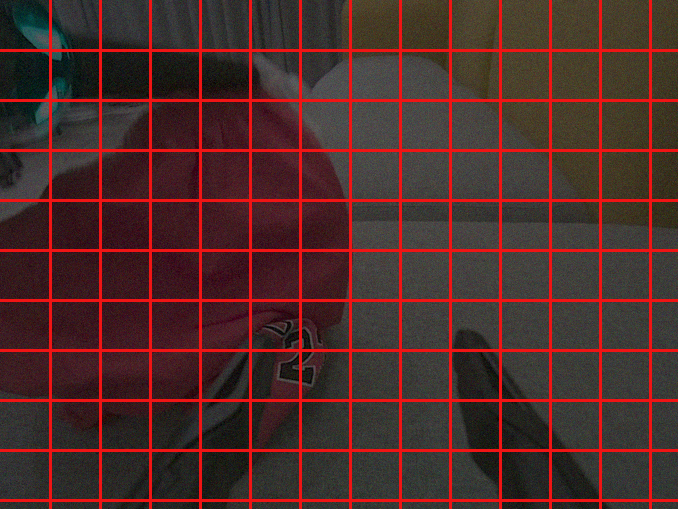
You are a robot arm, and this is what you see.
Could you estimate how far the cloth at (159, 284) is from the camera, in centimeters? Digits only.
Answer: 19.5
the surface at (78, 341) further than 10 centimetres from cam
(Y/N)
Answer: Y
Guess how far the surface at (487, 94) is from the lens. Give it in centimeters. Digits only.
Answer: 150.8
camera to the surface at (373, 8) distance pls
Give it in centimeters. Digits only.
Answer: 256.0
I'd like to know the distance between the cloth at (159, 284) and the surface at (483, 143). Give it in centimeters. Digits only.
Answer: 69.0
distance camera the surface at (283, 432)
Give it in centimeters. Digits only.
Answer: 20.1
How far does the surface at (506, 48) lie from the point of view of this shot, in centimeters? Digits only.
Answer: 129.7
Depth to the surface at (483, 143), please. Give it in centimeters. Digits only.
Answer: 77.2
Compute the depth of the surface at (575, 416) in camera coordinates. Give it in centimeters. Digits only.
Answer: 20.3
